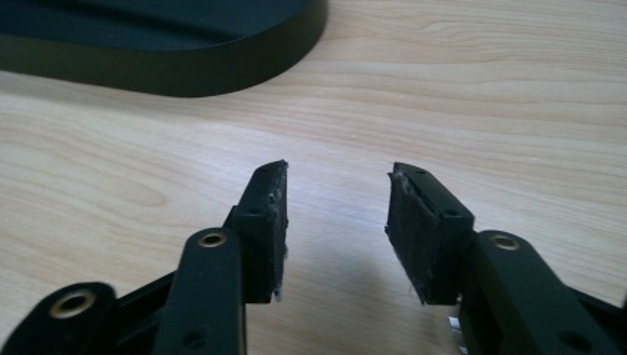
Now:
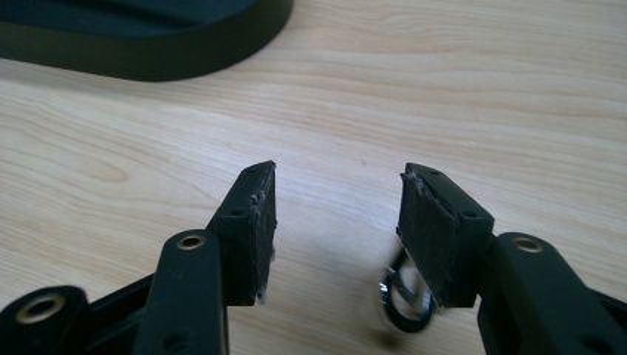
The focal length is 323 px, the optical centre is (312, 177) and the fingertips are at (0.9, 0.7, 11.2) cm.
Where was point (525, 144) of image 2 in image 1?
[591, 159]
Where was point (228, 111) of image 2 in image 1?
[269, 128]
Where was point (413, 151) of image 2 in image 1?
[471, 169]
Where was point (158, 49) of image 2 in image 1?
[195, 64]
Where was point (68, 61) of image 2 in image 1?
[99, 77]
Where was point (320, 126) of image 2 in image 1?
[367, 142]
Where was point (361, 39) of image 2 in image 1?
[402, 49]
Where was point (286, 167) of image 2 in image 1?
[335, 188]
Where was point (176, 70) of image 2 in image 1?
[213, 85]
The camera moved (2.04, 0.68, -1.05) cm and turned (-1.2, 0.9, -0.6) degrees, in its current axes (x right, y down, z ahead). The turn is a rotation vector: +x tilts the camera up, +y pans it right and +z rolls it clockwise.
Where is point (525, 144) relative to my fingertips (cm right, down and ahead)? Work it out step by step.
Same point in image 1: (591, 159)
Lens distortion: small
Without the rotation = (591, 159) rotated by (1.2, -0.9, 0.6) degrees = (583, 155)
Shift in x = 583 − 525 = 58 px
Pixels from centre = 583 − 312 = 271 px
Depth = (focal length × move right − pixels from centre × move ahead) ÷ shift = (323 × 2.04 − 271 × (-1.05)) ÷ 58 = (658.92 − (-284.55)) ÷ 58 = 943.47 ÷ 58 = 16.3 cm
Right of the camera ≈ 10.9 cm
Down from the camera ≈ -1.7 cm
From the fingertips = (right, down, depth) − fingertips = (10.9, -1.7, 16.3) − (0.9, 0.7, 11.2) = (10.0, -2.4, 5.1) cm
Is that point where the fingertips would close? no
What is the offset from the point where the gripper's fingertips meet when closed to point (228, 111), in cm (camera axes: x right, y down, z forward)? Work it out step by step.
Same point in image 1: (269, 128)
Lens distortion: small
Without the rotation = (269, 128) rotated by (1.2, -0.9, 0.6) degrees = (264, 120)
Shift in x = 264 − 228 = 36 px
Pixels from centre = 264 − 312 = -48 px
Depth = (focal length × move right − pixels from centre × move ahead) ÷ shift = (323 × 2.04 − (-48) × (-1.05)) ÷ 36 = (658.92 − 50.4) ÷ 36 = 608.52 ÷ 36 = 16.9 cm
Right of the camera = (x − centre x) × depth ÷ focal length = (228 − 312) × 16.9 ÷ 323 = -4.4 cm
Down from the camera = (y − centre y) × depth ÷ focal length = (111 − 177) × 16.9 ÷ 323 = -3.5 cm
From the fingertips = (right, down, depth) − fingertips = (-4.4, -3.5, 16.9) − (0.9, 0.7, 11.2) = (-5.3, -4.2, 5.7) cm
Is that point where the fingertips would close? no
